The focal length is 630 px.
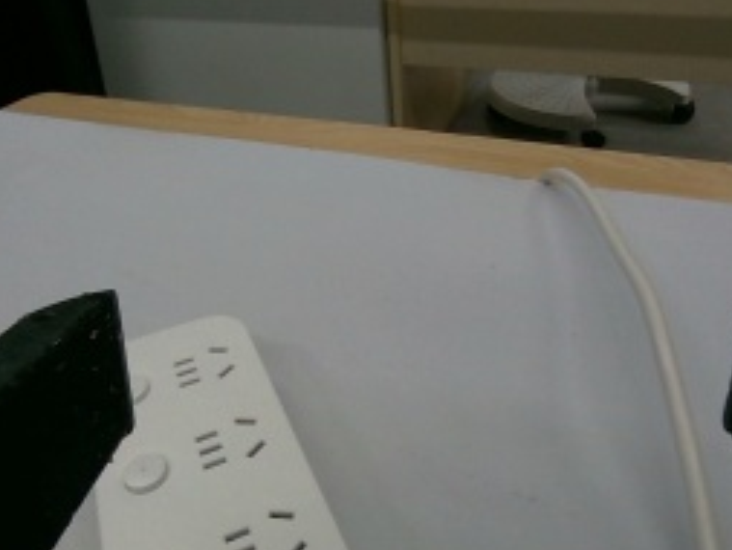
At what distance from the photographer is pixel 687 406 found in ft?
0.812

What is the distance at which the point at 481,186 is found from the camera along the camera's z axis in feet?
1.337

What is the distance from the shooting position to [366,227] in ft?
1.236

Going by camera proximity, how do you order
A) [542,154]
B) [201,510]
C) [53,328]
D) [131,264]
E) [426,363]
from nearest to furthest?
1. [53,328]
2. [201,510]
3. [426,363]
4. [131,264]
5. [542,154]

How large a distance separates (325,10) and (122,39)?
1.730ft

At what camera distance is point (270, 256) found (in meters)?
0.360

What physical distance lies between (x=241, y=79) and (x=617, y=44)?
84.7cm

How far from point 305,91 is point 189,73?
0.298 meters

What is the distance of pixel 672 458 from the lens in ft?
0.757

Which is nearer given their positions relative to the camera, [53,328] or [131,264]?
[53,328]

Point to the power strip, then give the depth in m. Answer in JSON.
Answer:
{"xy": [221, 502], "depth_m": 0.193}

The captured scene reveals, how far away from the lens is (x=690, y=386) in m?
0.259

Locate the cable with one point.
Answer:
(666,363)

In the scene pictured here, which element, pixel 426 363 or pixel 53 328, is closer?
pixel 53 328

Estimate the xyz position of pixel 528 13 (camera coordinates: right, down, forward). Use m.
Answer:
(0.330, -0.534, 1.290)

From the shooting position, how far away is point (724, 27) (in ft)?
3.860

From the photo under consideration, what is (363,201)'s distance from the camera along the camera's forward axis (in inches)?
15.86

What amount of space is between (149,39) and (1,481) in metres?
1.649

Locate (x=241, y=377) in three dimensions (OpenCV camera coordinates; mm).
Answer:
(-47, 39, 236)
